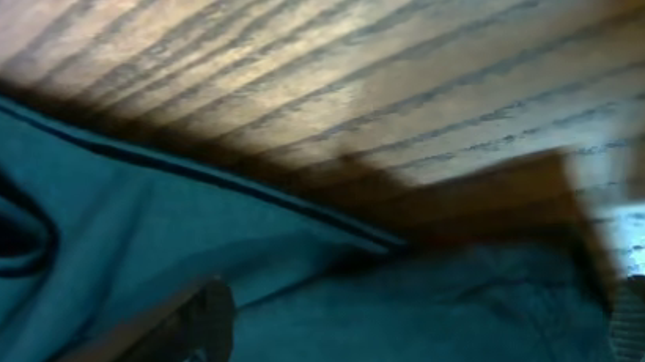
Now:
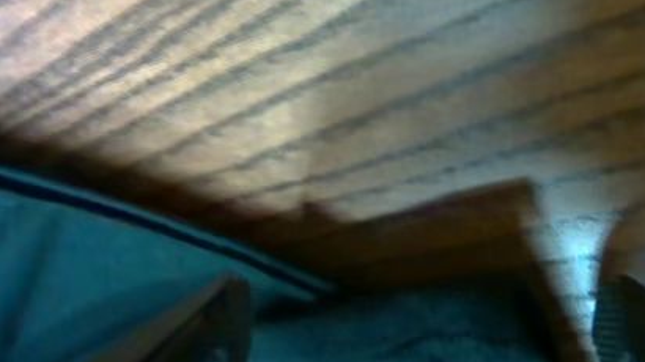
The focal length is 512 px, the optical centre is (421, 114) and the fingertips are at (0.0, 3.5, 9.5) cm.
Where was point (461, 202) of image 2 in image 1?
[519, 167]
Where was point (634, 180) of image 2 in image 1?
out of view
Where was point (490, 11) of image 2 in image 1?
out of view
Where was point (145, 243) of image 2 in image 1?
[234, 205]
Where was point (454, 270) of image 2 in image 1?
[512, 228]
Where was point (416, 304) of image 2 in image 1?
[482, 254]
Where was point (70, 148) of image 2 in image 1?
[161, 123]
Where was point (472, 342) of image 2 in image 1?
[531, 286]
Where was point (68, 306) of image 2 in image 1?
[159, 263]
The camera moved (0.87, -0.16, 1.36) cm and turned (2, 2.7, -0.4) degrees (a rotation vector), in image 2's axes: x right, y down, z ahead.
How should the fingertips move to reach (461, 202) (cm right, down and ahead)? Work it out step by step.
Same point in image 1: (519, 167)
Lens distortion: small
With the camera's turn undone = (519, 167) rotated by (-2, -2.7, 0.4) degrees = (494, 185)
Disparity in x = 494 − 461 = 33 px
Pixels from centre = 494 − 421 = 73 px
Depth = (focal length × move right − pixels from centre × move ahead) ÷ disparity = (512 × 0.87 − 73 × 1.36) ÷ 33 = (445.44 − 99.28) ÷ 33 = 346.16 ÷ 33 = 10.5 cm
Right of the camera = (x − centre x) × depth ÷ focal length = (461 − 421) × 10.5 ÷ 512 = 0.8 cm
Down from the camera = (y − centre y) × depth ÷ focal length = (202 − 114) × 10.5 ÷ 512 = 1.8 cm
Offset = (right, down, depth) − fingertips = (0.8, 1.8, 10.5) − (0.0, 3.5, 9.5) = (0.8, -1.7, 1.0) cm
Would closing now pinch that exact spot? no
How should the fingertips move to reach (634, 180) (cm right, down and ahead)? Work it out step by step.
Same point in image 1: out of view, so can't triangulate
Estimated depth ≈ 9.2 cm
Right of the camera = (x − centre x) × depth ÷ focal length = (634 − 421) × 9.2 ÷ 512 = 3.8 cm
Down from the camera = (y − centre y) × depth ÷ focal length = (180 − 114) × 9.2 ÷ 512 = 1.2 cm
Offset = (right, down, depth) − fingertips = (3.8, 1.2, 9.2) − (0.0, 3.5, 9.5) = (3.8, -2.3, -0.3) cm
Would closing now pinch that exact spot? no
